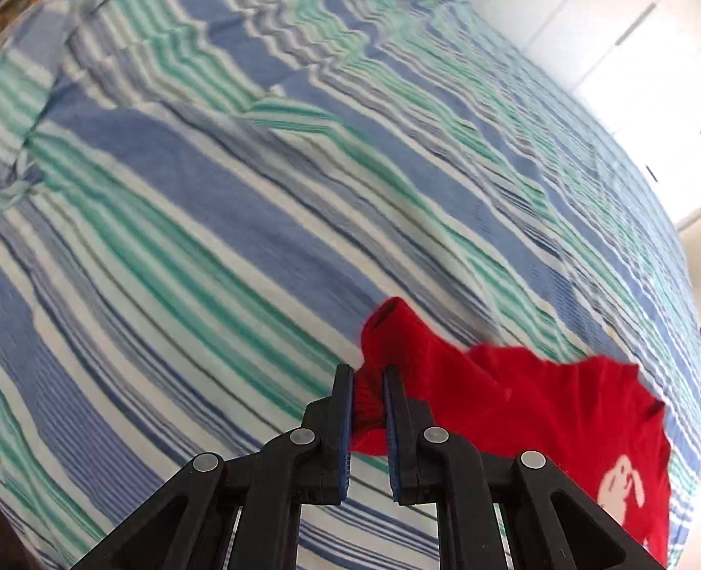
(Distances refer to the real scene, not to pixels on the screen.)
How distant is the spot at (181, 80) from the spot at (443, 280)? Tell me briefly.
About 31.1 centimeters, straight-line.

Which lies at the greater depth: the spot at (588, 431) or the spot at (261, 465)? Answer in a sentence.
The spot at (588, 431) sits farther back.

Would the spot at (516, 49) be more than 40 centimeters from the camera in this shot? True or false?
True

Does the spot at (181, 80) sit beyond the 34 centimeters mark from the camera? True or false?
False

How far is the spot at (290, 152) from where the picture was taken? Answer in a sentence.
The camera is 25.1 centimeters from the spot at (290, 152).

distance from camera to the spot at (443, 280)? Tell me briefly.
Close to 25.7 centimeters.

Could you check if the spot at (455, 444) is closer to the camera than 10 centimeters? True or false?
True

